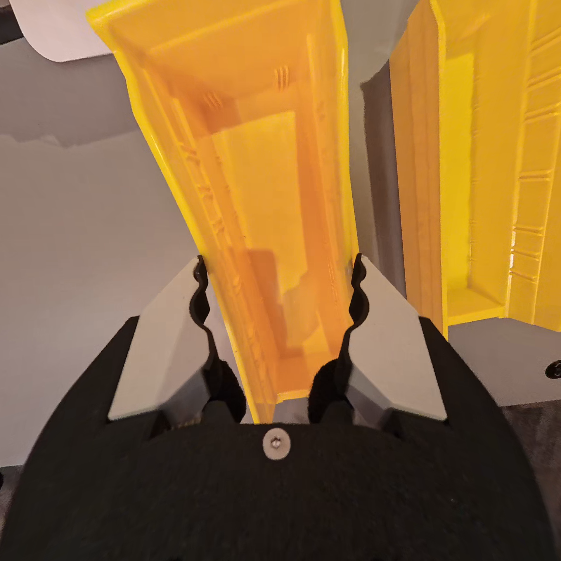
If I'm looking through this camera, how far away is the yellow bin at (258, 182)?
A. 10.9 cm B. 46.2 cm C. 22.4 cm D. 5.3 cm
C
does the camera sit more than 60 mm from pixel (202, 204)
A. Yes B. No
A
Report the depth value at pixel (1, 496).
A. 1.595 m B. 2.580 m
A
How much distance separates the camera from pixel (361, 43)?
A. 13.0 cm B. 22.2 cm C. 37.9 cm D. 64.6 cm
B
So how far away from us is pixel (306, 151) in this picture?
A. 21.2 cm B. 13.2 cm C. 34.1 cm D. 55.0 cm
A
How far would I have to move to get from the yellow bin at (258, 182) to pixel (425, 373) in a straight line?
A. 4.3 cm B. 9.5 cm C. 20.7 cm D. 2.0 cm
C
